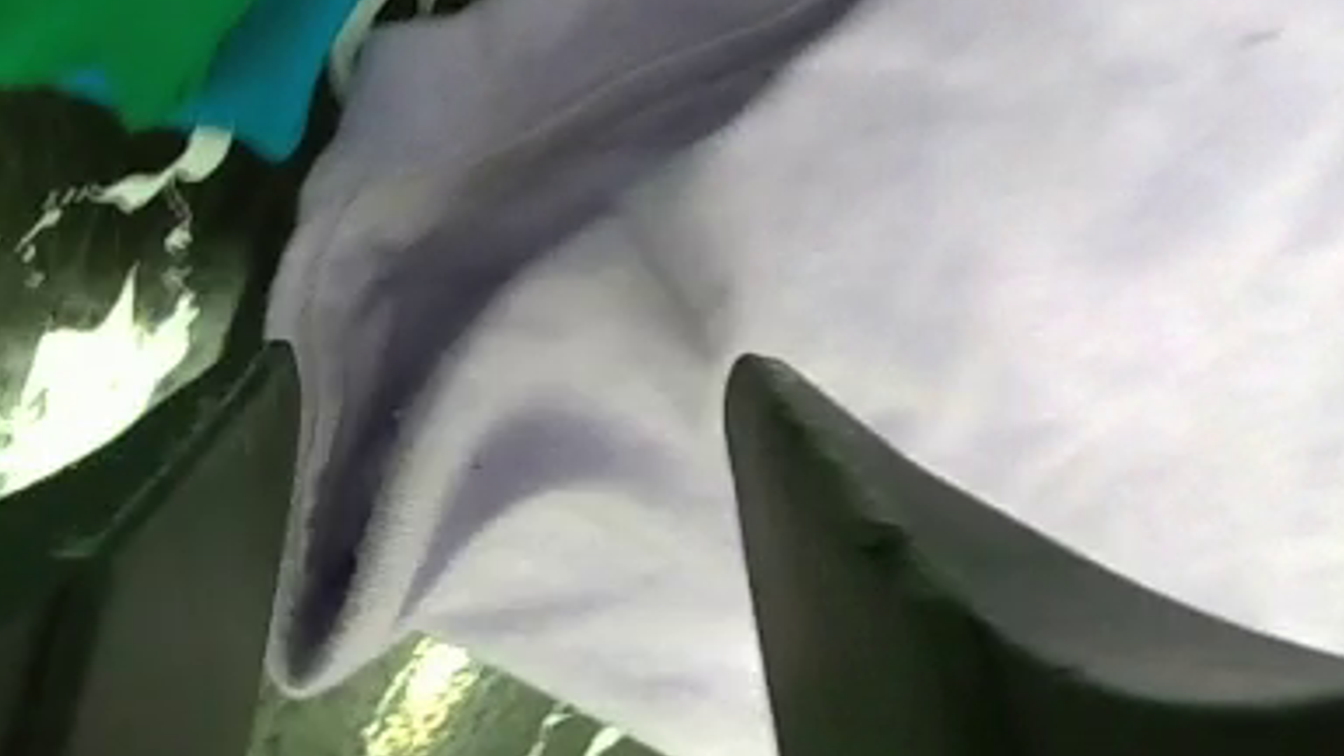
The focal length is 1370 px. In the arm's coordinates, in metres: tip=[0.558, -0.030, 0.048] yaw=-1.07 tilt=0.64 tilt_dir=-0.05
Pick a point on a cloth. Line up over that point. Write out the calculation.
Cloth: pixel (1135, 99)
Where the gripper would land: (473, 338)
Offset right in the picture ≈ 0.099 m
Offset up in the picture ≈ 0.020 m
Picture right, in the arm's axes = (cos(yaw), sin(yaw)) = (cos(-1.07), sin(-1.07)) = (0.480, -0.877)
Picture up, in the arm's axes = (-sin(yaw), cos(yaw)) = (0.877, 0.480)
Move = offset right × picture right + offset up × picture up = 0.099 × (0.480, -0.877) + 0.020 × (0.877, 0.480) = (0.065, -0.077) m
New position = tip + move = (0.558, -0.030) + (0.065, -0.077) = (0.623, -0.107) m
Distance to move = √(0.065² + (-0.077)²) = 0.101 m
Lined up before moving (within 0.02 m)? 0.101 ≥ 0.02, so no
